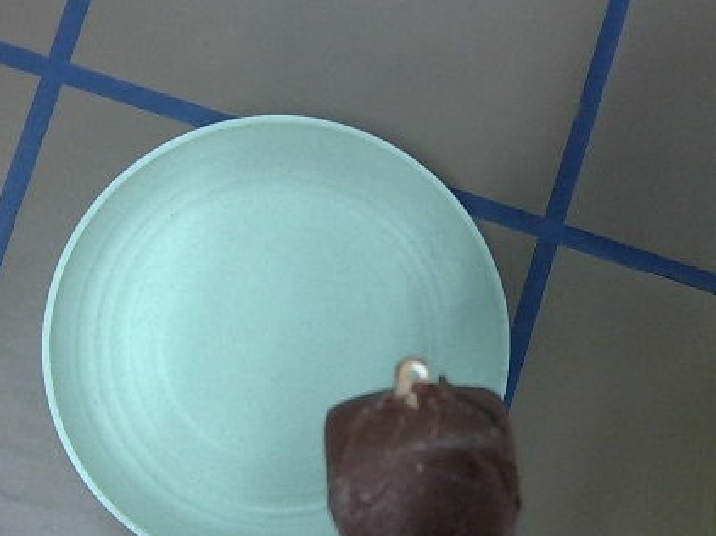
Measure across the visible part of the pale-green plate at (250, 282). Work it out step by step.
Real size ~ 19.8 cm
Edge pixels: (110, 509), (415, 161)
Apparent size = sqrt((415 - 110)**2 + (509 - 161)**2) = 463 px
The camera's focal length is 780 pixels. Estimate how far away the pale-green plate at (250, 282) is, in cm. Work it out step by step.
Distance = focal length * real size / apparent size = 780 * 19.8 / 463 = 33.4 cm
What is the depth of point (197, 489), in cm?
35.2
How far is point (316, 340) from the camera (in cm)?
36.0
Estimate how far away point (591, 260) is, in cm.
37.4
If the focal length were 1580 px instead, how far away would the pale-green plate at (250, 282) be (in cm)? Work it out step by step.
Distance = focal length * real size / apparent size = 1580 * 19.8 / 463 = 67.6 cm
